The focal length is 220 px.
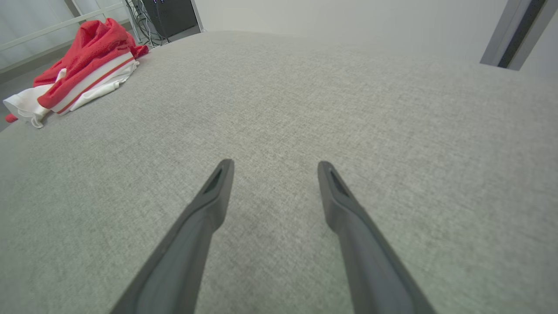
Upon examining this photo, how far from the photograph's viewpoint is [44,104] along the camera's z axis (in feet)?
0.78

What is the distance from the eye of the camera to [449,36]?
432mm

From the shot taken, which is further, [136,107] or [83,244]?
[136,107]

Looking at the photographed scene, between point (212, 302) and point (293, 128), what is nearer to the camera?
point (212, 302)

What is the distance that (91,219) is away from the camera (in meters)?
0.13

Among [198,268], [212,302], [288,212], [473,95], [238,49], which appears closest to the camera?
[198,268]

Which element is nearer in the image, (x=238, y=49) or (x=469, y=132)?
(x=469, y=132)

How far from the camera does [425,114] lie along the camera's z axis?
0.15 meters

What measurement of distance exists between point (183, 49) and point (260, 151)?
0.34 meters

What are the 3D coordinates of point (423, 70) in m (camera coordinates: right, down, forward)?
(0.145, -0.084, 0.207)

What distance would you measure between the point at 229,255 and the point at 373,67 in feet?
0.73

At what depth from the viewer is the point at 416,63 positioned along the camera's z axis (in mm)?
221

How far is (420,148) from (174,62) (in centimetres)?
34.2

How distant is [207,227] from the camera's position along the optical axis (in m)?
0.07

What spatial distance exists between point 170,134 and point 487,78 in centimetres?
28.7

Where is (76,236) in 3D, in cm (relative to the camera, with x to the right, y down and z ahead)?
(-12.4, 5.0, 12.6)

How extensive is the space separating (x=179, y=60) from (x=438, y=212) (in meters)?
0.37

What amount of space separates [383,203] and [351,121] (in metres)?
0.07

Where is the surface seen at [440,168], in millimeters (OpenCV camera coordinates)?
(94, 8, 120)

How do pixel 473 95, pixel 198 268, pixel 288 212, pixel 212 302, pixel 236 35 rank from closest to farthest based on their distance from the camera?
pixel 198 268
pixel 212 302
pixel 288 212
pixel 473 95
pixel 236 35

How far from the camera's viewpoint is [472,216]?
99mm

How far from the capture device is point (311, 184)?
12.5cm

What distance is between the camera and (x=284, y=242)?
10.4cm
